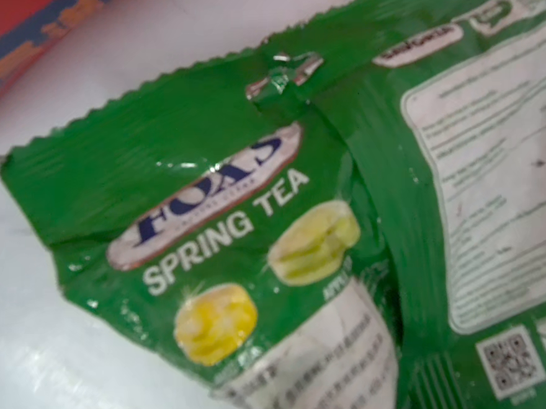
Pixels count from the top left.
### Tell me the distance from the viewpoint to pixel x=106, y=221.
8.1 centimetres

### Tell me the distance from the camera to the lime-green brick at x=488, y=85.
I can't tell, because I don't see any lime-green brick.

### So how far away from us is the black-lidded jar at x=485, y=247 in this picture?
I can't answer that: there isn't a black-lidded jar in the photo.

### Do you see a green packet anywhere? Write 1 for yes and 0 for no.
1

